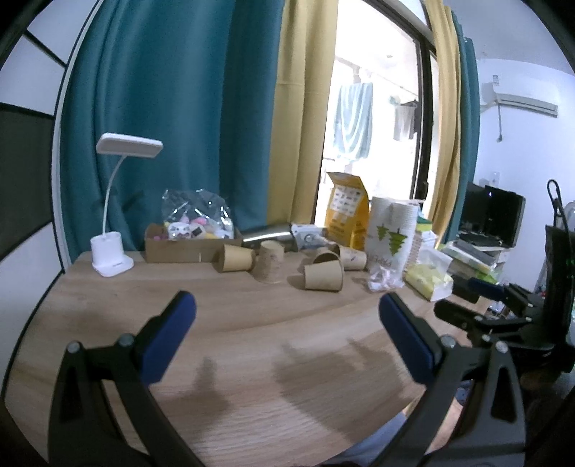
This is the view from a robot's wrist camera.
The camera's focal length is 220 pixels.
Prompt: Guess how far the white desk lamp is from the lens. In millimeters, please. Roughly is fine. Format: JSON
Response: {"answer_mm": 414}

